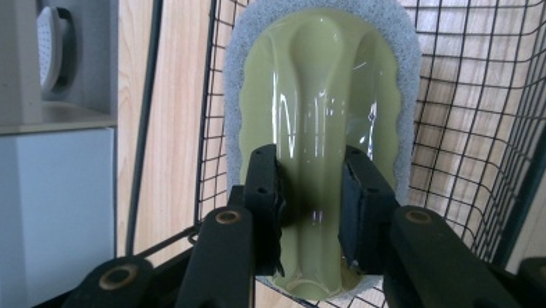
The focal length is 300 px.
Work out whether the point at 50,296 or the point at 356,111 is the more distant one.
The point at 50,296.

I'd like the distance from the camera to the point at 448,176. In millimetres, please.
About 177 millimeters.

Out of the point at 46,254 and the scrubber located at 321,90, which is closer in?
The scrubber located at 321,90.

I want to know how far the point at 466,122 is from the camera. In millimetres, please.
About 168 millimeters.

Given the point at 70,113 and the point at 488,71, return the one farther from the camera.
The point at 70,113.

what's the real distance the point at 46,254 to the scrubber located at 321,90
In millimetres, please.
About 1504 millimeters.

